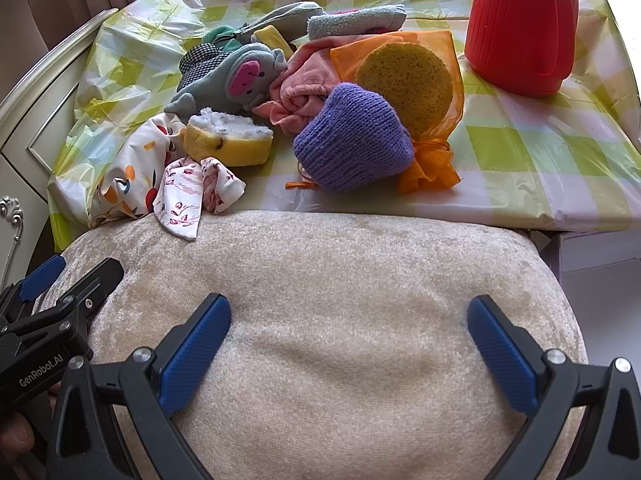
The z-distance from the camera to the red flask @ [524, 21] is 18.6 cm.
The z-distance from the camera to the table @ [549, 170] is 19.7 cm.
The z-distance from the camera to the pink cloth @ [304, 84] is 21.9 cm.
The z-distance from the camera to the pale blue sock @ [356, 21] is 22.4 cm.
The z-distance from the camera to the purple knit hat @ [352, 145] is 16.1 cm.
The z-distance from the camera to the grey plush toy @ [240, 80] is 21.7 cm.
